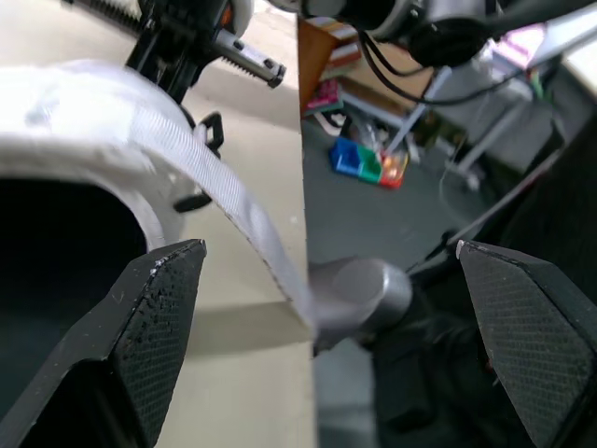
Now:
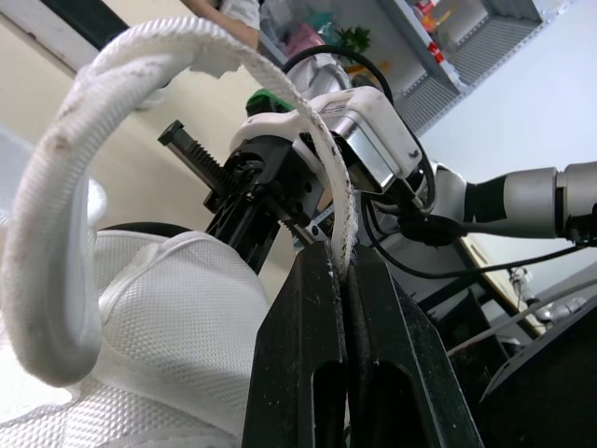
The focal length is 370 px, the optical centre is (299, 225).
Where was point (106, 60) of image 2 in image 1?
out of view
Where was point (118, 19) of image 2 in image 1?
out of view
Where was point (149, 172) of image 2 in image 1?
hidden
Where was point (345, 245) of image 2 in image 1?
moved
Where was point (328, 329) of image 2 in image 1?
on the gripper
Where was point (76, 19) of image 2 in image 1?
out of view
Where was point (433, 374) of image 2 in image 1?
on the gripper
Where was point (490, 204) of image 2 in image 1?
out of view
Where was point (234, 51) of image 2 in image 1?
out of view
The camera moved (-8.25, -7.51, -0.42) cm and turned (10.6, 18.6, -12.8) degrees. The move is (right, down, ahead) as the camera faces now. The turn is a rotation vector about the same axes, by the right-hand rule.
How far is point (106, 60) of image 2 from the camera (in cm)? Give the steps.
Same point in image 1: out of view, so can't triangulate
Depth ≈ 5.8 cm
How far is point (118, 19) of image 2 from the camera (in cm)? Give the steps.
Same point in image 1: out of view, so can't triangulate
Depth ≈ 31.0 cm
